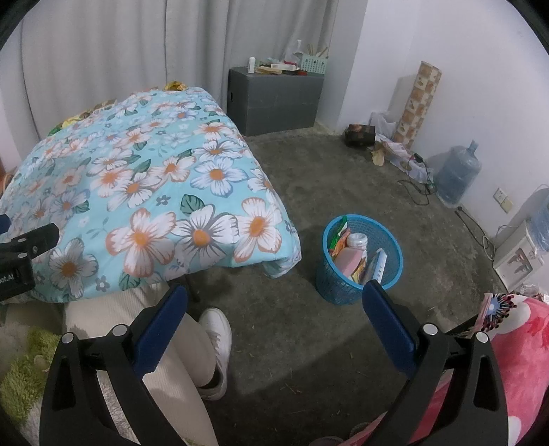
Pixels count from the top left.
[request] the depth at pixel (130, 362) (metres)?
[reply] 0.048 metres
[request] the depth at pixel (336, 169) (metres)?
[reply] 1.184 metres
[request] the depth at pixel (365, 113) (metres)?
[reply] 1.463 metres
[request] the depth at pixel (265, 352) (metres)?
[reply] 0.571 metres
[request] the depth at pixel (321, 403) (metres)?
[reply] 0.474 metres
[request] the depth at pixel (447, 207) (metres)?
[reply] 1.144 metres
